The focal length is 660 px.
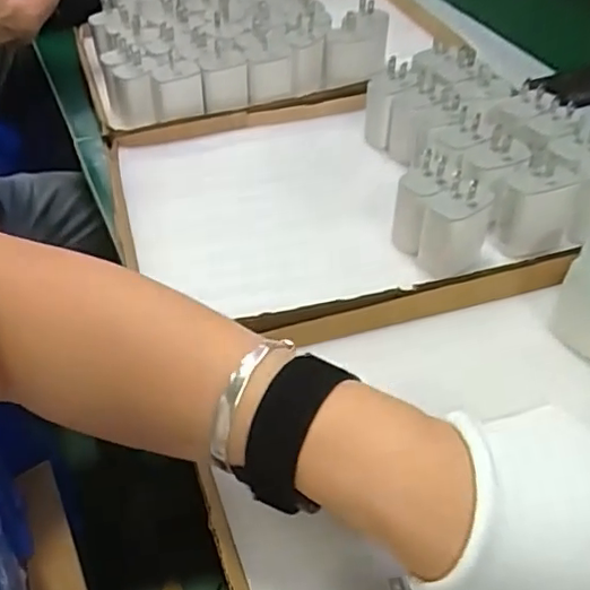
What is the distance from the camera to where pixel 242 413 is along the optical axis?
25.2 cm

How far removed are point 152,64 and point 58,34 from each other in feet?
0.819

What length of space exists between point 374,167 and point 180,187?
15.7 cm

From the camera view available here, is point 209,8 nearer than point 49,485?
Yes

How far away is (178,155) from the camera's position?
58.3 cm

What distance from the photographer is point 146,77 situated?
59.5 cm

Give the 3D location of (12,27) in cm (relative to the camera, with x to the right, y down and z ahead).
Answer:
(-25.4, -23.3, 60.4)

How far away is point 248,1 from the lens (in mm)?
706

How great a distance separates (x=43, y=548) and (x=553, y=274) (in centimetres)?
73.7

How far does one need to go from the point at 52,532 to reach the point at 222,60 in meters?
0.650

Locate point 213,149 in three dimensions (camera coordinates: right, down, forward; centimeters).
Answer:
(-7.4, -12.1, 59.0)

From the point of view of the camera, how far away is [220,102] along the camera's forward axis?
24.25 inches

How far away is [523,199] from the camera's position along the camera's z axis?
0.453 metres

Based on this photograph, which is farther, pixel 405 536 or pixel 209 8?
pixel 209 8

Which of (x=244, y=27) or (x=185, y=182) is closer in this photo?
(x=185, y=182)

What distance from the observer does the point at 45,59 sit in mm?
787

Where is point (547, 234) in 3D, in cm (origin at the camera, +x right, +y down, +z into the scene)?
(16.4, -3.5, 47.3)

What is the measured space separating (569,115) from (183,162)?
0.957 ft

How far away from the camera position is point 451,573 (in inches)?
8.73

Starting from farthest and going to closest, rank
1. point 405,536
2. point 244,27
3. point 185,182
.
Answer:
point 244,27
point 185,182
point 405,536

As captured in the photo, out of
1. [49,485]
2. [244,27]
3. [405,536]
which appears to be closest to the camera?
[405,536]

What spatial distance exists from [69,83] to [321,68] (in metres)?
0.298

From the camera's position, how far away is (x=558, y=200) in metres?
0.455
